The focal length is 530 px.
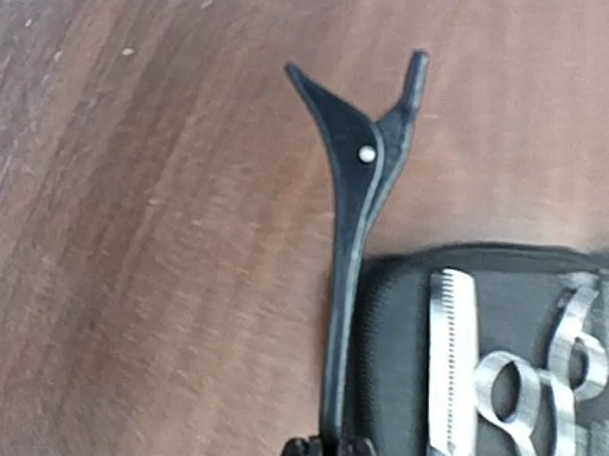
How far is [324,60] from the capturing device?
0.651ft

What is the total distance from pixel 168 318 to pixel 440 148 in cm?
11.9

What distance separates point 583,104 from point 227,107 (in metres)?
0.161

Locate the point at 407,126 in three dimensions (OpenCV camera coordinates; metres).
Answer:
(0.019, -0.018, 0.092)

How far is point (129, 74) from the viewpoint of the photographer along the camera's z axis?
18.4 centimetres

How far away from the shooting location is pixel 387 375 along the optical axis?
6.56 inches

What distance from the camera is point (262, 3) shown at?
0.655 ft

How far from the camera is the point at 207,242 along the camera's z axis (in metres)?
0.176

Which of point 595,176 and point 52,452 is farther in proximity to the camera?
point 595,176

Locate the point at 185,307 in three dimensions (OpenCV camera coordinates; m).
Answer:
(-0.039, 0.027, 0.170)

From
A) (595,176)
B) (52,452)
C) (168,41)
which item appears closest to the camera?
(52,452)

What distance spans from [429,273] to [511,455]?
73mm

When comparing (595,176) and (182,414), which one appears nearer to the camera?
(182,414)

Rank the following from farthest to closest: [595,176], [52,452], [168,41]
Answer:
[595,176] > [168,41] > [52,452]

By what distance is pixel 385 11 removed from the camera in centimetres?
20.9

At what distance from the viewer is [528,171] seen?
20.3 centimetres

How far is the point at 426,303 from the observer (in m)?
0.175

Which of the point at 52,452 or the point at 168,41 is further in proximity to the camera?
the point at 168,41

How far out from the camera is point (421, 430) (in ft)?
0.542

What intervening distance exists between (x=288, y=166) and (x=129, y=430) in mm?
106

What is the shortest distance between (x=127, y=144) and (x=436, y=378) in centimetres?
13.3

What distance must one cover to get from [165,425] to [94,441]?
0.025 meters

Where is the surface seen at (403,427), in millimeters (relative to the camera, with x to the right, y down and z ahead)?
(32, 66, 165)
